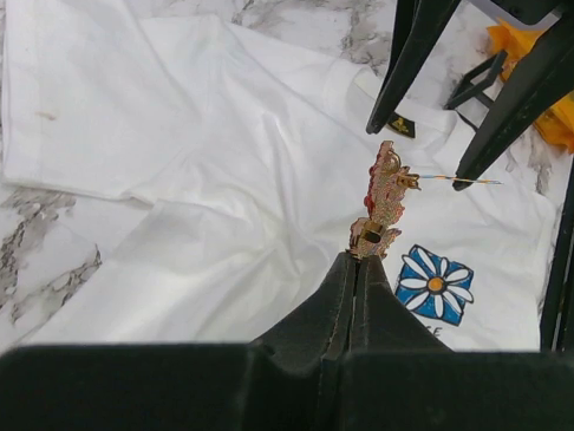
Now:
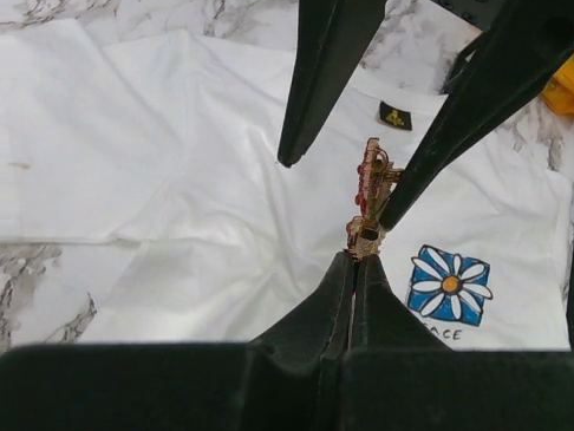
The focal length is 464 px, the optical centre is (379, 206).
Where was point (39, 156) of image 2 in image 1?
[65, 110]
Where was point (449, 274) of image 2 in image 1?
[435, 275]
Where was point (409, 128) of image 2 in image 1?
[412, 135]
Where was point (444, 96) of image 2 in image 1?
[448, 111]
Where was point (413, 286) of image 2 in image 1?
[401, 281]
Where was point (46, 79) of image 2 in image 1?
[81, 40]
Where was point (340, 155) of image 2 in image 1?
[350, 152]
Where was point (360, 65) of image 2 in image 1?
[373, 72]
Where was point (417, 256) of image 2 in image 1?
[407, 255]
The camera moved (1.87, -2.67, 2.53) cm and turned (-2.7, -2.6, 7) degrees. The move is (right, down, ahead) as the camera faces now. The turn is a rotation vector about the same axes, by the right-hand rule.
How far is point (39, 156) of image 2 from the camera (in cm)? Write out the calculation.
Match in image 1: (65, 110)
Lens distortion: small
With the camera's turn undone = (65, 110) rotated by (2.7, 2.6, -7) degrees = (82, 127)
Disparity in x = 82 - 39 = 43 px
Pixels from centre = 82 - 379 = -297 px
Depth = (focal length * move right - pixels from centre * move ahead) / disparity = (464 * 1.87 - (-297) * 2.53) / 43 = (867.68 - (-751.41)) / 43 = 1619.09 / 43 = 37.7 cm
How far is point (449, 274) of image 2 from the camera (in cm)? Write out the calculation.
Match in image 1: (435, 275)
Lens distortion: small
With the camera's turn undone = (435, 275) rotated by (2.7, 2.6, -7) degrees = (463, 245)
Disparity in y = 245 - 274 = -29 px
Pixels from centre = 245 - 206 = 39 px
Depth = (focal length * move down - pixels from centre * move ahead) / disparity = (464 * (-2.67) - 39 * 2.53) / (-29) = (-1238.88 - 98.67) / (-29) = -1337.55 / (-29) = 46.1 cm
